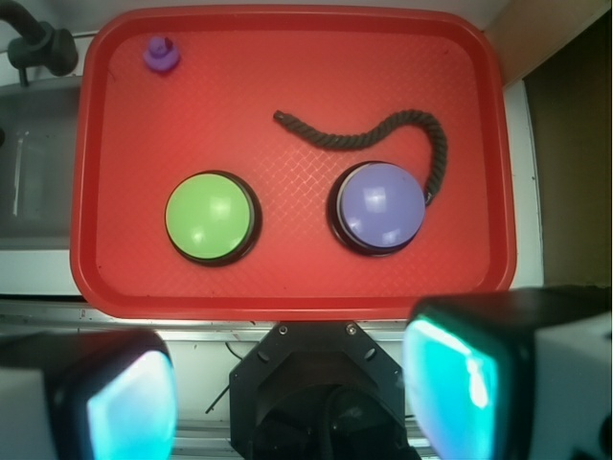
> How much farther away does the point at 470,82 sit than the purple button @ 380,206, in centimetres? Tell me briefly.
It's 5.2 cm farther away.
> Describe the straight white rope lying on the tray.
The rope on the tray is dark and curved, not straight and white.
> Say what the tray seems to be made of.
The tray seems to be made of plastic.
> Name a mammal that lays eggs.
The platypus is a mammal that lays eggs.
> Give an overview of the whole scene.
A red tray with rounded corners holds two domed buttons, one green and one purple, along with a dark twisted rope and a small purple object near a corner. Part of a grey sink and a dark tap show to the left, and the dark parts of a gripper with glowing blue-green areas are at the bottom edge.
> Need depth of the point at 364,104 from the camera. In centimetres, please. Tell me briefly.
Estimated at 30.3 cm.
